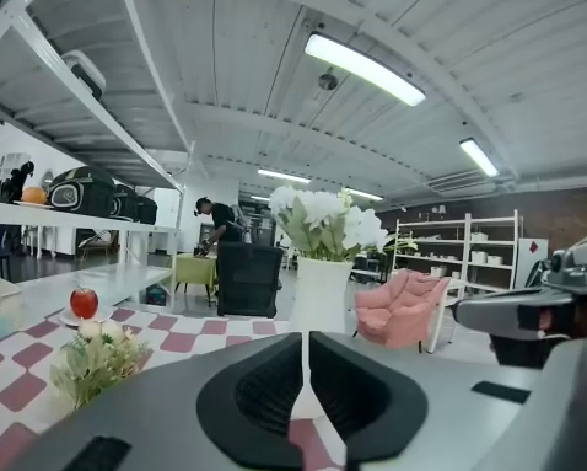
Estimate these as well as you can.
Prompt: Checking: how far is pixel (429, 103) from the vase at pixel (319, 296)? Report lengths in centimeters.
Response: My estimate is 273.7 cm.

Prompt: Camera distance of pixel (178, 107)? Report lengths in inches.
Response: Looks like 81.5 in.

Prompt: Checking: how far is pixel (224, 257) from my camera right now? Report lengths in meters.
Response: 1.293 m from the camera.

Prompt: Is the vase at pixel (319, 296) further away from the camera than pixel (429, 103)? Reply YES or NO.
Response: NO.

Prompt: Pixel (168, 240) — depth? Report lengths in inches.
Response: Pixel (168, 240) sits about 177.4 in away.

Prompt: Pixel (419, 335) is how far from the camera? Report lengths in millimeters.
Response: 1263 mm, roughly.

